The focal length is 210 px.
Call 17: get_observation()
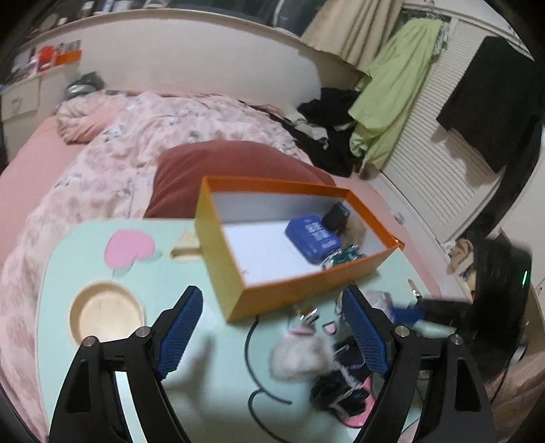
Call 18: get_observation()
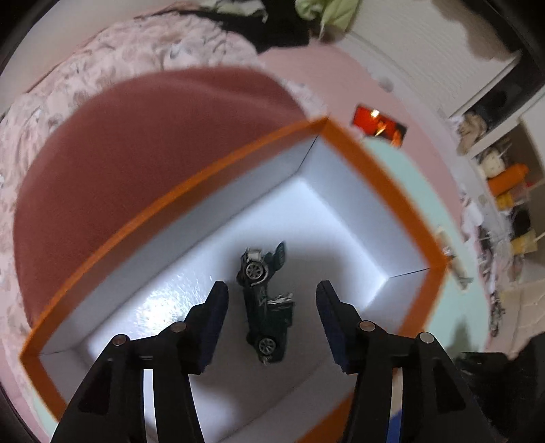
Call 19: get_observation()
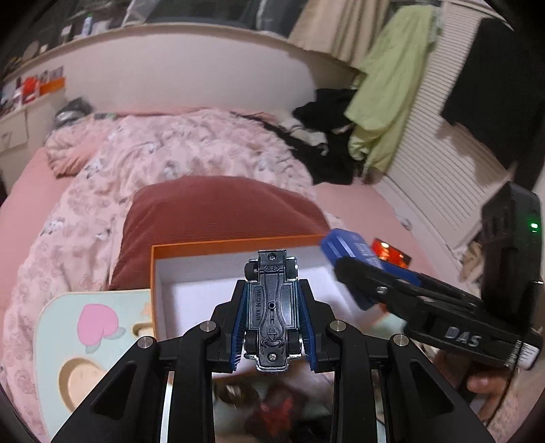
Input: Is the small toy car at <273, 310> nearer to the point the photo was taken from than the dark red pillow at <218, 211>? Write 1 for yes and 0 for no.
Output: 1
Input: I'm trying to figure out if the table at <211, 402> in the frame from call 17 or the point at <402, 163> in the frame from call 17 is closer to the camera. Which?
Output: table at <211, 402> in the frame from call 17
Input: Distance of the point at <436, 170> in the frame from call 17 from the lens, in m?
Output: 0.742
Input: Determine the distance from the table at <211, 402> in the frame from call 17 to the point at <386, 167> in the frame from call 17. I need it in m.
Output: 1.223
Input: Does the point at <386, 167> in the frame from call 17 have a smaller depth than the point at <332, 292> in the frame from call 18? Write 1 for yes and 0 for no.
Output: 0
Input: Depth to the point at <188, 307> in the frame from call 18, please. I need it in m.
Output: 0.114
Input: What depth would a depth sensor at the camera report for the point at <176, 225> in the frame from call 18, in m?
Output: 0.091
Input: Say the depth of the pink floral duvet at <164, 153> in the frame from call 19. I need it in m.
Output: 0.432
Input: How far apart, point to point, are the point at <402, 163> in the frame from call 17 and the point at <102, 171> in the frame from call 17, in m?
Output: 1.244
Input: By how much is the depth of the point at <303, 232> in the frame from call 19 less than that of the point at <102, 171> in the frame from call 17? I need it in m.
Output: 0.066
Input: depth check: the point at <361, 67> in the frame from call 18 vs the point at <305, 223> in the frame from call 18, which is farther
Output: point at <361, 67> in the frame from call 18
